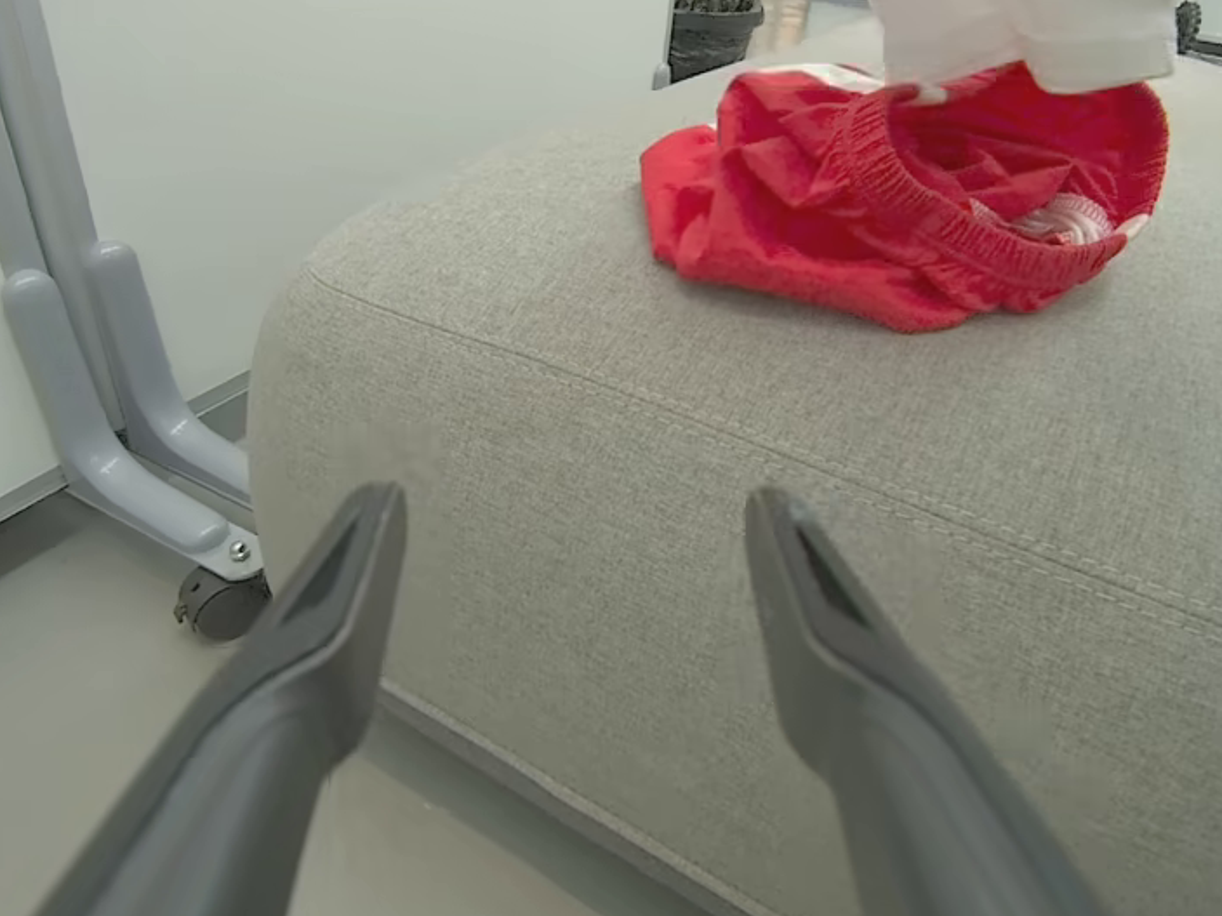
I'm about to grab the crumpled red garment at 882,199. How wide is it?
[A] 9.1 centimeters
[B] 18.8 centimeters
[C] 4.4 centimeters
A
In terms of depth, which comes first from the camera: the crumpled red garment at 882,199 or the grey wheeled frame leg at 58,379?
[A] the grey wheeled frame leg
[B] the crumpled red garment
B
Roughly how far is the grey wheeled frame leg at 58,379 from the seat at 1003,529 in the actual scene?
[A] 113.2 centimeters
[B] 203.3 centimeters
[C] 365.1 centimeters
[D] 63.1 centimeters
D
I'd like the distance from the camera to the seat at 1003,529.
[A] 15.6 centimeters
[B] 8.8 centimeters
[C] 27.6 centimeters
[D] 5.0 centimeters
C
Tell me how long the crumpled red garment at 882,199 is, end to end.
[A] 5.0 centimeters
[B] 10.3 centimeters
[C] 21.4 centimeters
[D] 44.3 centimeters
C
